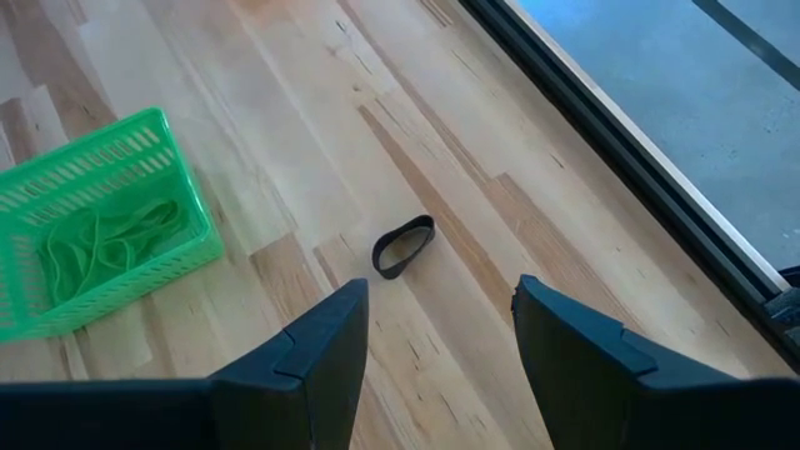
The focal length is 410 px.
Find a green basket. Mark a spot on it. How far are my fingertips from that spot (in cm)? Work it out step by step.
Where the fingertips would meet: at (447, 294), depth: about 10.9 cm
Green basket: at (120, 168), depth: about 30.3 cm
Forward = object depth - fingertip depth = 30.3 - 10.9 = 19.4 cm
Right of the fingertips: about -22.8 cm
Down from the fingertips: about -6.2 cm
Distance = sqrt(forward^2 + right^2 + down^2) = sqrt(19.4^2 + (-22.8)^2 + (-6.2)^2) = 30.6 cm
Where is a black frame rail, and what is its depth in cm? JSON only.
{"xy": [748, 288], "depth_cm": 27.3}
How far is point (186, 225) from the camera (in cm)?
30.7
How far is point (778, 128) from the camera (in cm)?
128.6
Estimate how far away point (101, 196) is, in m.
0.31
